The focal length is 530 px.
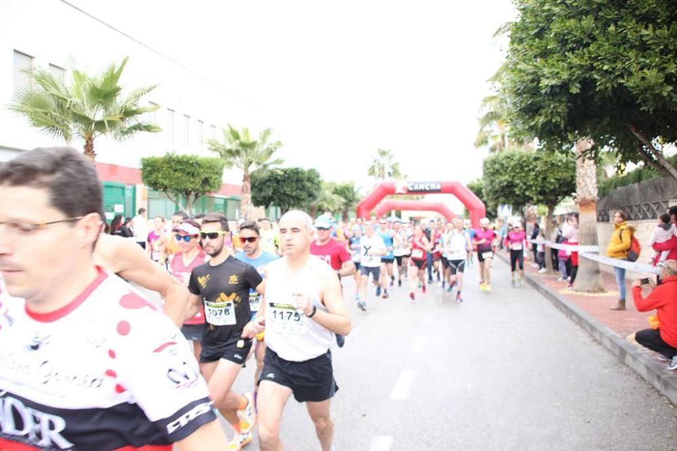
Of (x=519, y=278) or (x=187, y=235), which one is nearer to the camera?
(x=187, y=235)

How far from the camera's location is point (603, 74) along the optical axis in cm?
553

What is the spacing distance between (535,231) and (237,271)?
57.1 feet

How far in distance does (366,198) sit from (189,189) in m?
9.61

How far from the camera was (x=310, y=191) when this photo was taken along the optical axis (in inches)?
1492

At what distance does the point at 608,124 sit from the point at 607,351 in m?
3.13

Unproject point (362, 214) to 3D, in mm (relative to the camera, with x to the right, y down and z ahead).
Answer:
(1329, -618, 29375)

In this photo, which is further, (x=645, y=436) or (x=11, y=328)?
(x=645, y=436)

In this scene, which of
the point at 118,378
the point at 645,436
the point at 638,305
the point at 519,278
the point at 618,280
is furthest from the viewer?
the point at 519,278

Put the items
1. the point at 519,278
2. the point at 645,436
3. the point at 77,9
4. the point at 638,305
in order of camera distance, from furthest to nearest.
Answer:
1. the point at 77,9
2. the point at 519,278
3. the point at 638,305
4. the point at 645,436

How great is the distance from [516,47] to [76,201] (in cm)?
627

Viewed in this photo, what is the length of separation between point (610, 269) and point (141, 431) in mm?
18727

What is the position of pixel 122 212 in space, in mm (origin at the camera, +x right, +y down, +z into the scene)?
(-9685, -561, 23781)

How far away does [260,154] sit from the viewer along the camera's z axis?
90.5 feet

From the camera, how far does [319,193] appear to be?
40469 millimetres

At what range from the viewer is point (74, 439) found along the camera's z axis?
4.79ft

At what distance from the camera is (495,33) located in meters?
17.4

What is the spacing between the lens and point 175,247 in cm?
791

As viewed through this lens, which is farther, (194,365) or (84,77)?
(84,77)

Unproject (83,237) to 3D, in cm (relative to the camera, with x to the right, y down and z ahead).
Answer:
(-71, 3, 148)

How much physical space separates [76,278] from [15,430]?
18.1 inches

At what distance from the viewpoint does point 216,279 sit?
4.41m

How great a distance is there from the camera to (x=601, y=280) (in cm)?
1255
